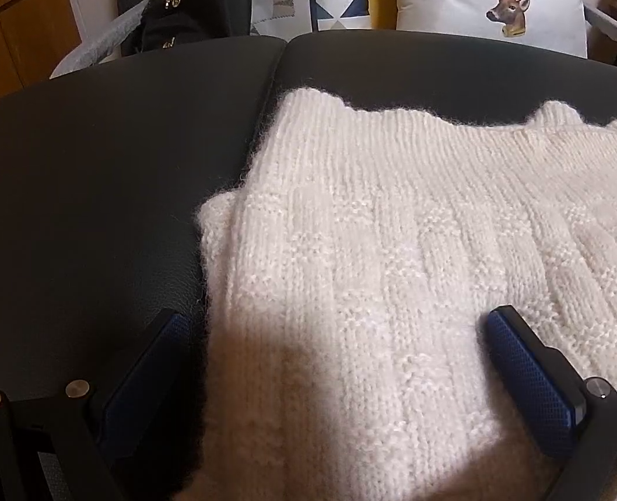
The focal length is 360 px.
[INFO] nearer the camera, the spot at pixel (54, 269) or the spot at pixel (526, 248): spot at pixel (526, 248)
[INFO] depth margin the spot at pixel (258, 6) over the spot at pixel (154, 206) (millimetres): 420
[INFO] the spot at pixel (48, 353) to the spot at pixel (516, 371) depth separation (millimetres): 55
